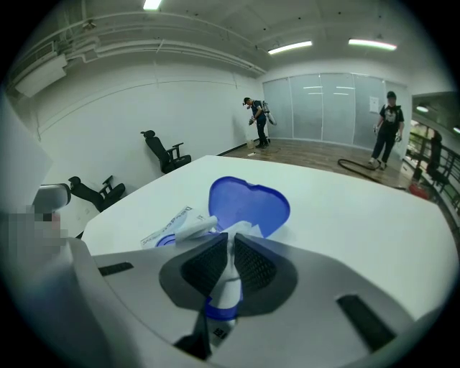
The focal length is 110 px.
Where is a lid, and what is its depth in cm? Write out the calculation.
Pixel: (248, 203)
Opposite edges: (208, 201), (290, 212)
Size in pixels = √((290 - 208)² + (212 - 201)²) = 83 px
Physical size ≈ 10.2 cm
Distance from the camera = focal length · physical size / size in pixels = 110 · 10.2 / 83 = 13.5 cm
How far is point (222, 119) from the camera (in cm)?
280.7
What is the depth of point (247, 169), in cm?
29.9
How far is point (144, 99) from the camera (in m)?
1.433
